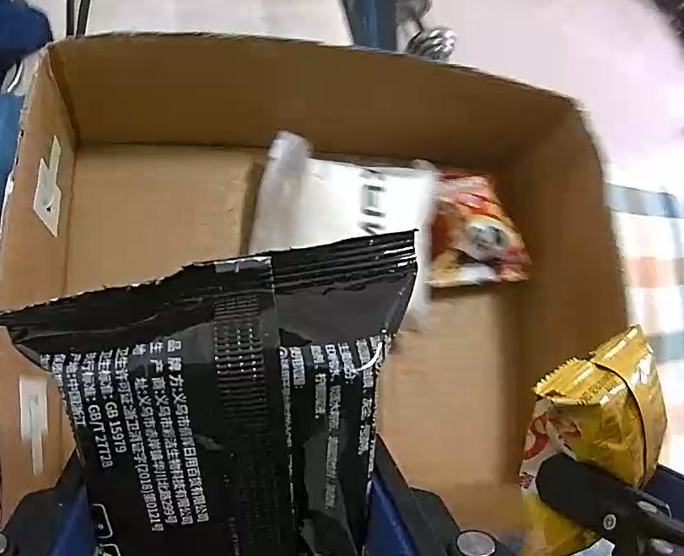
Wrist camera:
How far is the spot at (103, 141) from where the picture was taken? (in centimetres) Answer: 30.6 cm
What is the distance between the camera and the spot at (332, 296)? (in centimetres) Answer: 9.8 cm
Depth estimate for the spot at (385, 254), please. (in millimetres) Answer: 103 mm
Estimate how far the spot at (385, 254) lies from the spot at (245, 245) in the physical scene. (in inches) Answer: 9.2 in
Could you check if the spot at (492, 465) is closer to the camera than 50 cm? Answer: yes
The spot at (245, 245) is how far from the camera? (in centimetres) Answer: 32.6 cm
